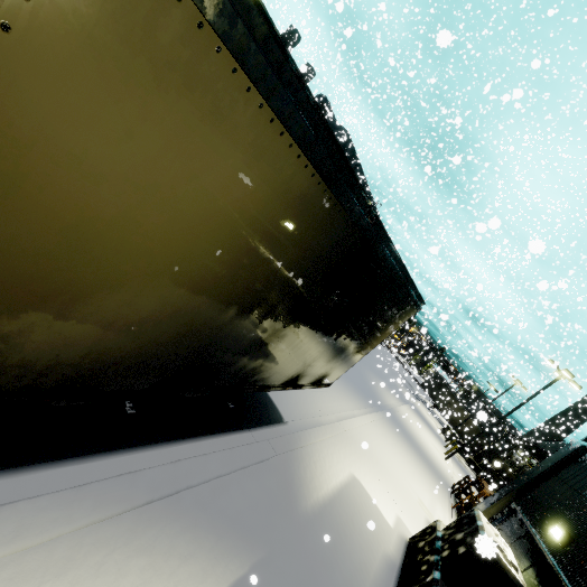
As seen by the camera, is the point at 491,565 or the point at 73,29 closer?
the point at 73,29

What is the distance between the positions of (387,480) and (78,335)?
35.8ft

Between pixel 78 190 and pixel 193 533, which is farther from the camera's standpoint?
pixel 193 533

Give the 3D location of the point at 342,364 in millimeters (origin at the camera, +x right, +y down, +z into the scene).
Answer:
(998, 1493, 7363)

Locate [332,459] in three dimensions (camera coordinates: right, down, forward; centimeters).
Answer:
(92, 404, 844)

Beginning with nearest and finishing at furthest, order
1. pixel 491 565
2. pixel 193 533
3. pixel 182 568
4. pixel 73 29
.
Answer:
pixel 73 29 → pixel 182 568 → pixel 193 533 → pixel 491 565

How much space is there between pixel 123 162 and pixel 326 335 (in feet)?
13.3

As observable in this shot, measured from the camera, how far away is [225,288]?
295 centimetres

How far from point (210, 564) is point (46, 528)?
1.76 metres

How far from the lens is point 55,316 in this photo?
212 cm

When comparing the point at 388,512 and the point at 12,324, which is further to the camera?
the point at 388,512

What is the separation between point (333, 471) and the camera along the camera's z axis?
315 inches

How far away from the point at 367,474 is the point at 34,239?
1017 cm

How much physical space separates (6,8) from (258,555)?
5183 mm

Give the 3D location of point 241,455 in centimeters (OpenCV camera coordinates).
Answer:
(-83, 256, 548)

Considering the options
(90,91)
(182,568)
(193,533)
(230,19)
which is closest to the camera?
(90,91)

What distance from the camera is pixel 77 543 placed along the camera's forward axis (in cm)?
280

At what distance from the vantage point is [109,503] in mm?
3224

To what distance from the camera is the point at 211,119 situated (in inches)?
71.9

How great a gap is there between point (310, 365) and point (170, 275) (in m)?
4.04

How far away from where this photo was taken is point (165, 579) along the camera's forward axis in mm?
3139

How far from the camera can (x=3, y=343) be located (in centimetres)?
204

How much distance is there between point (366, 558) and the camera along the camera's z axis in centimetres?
633
